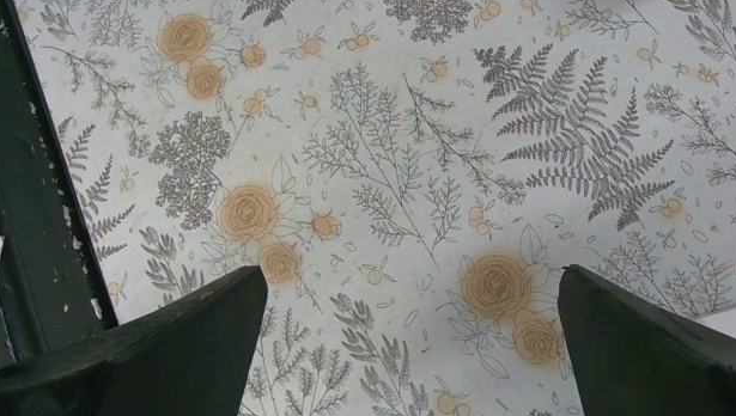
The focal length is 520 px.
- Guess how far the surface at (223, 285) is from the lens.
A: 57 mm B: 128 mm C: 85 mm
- B
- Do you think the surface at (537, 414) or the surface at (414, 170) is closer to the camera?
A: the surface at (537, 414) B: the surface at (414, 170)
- A
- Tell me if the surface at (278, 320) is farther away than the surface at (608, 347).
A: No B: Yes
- B
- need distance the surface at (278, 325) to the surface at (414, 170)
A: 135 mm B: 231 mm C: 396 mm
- A
